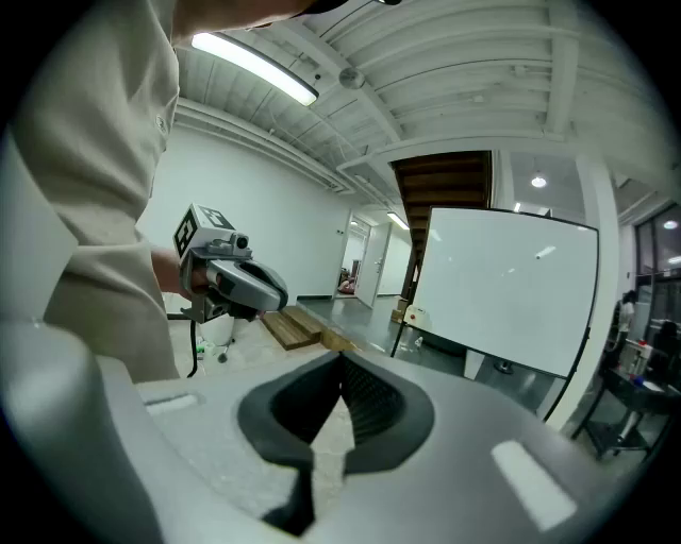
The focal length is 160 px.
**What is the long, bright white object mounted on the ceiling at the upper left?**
A fluorescent-style light fixture.

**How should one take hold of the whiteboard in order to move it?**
By its frame, with both hands.

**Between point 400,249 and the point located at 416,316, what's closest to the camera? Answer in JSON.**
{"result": "point located at 416,316"}

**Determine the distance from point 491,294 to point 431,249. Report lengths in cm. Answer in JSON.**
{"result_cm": 47}

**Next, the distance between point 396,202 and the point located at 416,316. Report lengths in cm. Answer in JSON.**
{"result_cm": 294}

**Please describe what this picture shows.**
A fisheye view from a gripper shows a person in beige clothing holding a handheld device in a white-walled indoor space with a whiteboard, a staircase and an open doorway.

